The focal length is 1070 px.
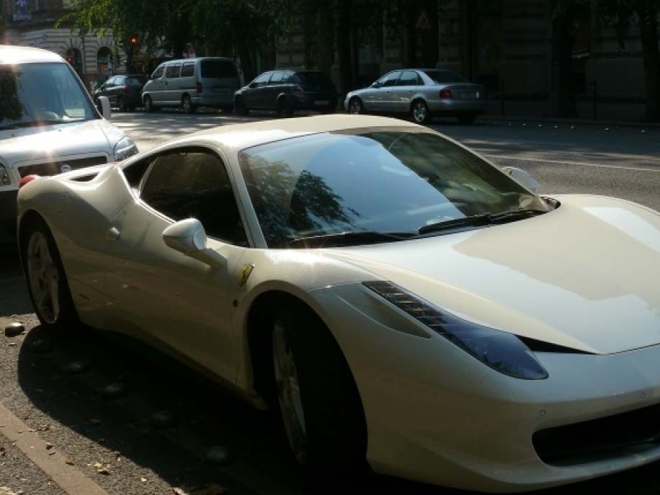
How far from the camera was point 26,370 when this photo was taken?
5.92m

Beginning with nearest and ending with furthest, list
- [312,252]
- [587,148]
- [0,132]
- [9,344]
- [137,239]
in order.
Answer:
[312,252] < [137,239] < [9,344] < [0,132] < [587,148]

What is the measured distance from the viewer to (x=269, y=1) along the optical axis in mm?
35587

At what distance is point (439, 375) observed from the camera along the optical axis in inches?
137

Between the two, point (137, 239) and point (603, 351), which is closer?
point (603, 351)

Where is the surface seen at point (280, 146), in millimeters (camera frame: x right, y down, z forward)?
(-226, -463, 4945)

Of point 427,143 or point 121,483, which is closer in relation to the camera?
point 121,483

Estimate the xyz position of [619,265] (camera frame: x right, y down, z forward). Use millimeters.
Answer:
(1134, 70, 4156)

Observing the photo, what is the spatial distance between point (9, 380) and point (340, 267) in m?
2.59

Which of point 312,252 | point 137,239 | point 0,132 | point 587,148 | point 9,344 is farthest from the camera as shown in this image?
point 587,148

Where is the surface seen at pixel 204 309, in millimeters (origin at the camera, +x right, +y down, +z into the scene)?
(-536, 265, 4596)

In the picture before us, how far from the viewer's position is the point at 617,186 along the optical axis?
41.3 ft

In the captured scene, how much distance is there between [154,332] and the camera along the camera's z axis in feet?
16.8

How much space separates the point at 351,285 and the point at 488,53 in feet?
110

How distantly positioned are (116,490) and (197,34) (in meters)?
38.9

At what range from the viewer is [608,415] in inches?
136

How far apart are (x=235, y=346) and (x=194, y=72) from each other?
33472 mm

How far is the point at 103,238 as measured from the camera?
5.61m

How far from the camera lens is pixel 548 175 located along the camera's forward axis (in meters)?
14.0

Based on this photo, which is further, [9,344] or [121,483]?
[9,344]

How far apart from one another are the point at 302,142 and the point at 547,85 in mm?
30660

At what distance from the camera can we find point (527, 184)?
18.1ft

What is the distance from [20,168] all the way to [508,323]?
19.8ft
